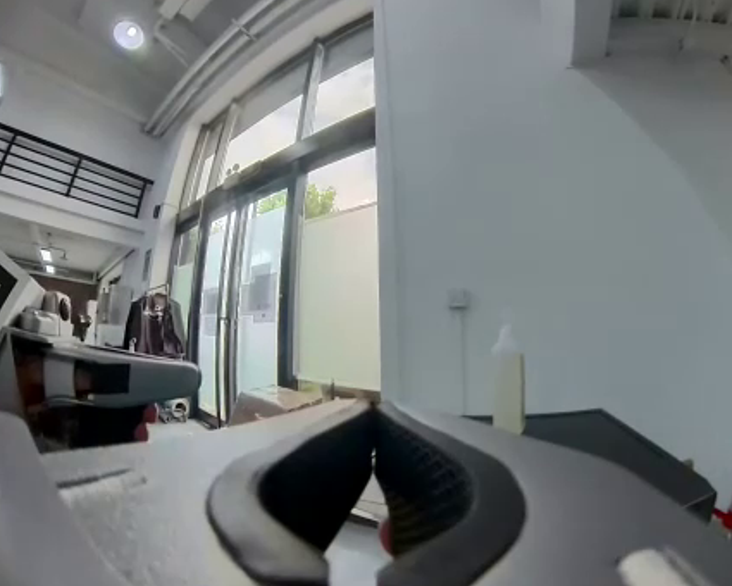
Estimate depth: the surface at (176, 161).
Approximately 340 cm

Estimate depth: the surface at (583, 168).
Approximately 80 cm

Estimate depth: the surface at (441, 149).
Approximately 115 cm

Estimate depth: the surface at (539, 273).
Approximately 88 cm

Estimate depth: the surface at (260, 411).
Approximately 134 cm

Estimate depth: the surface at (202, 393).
Approximately 251 cm

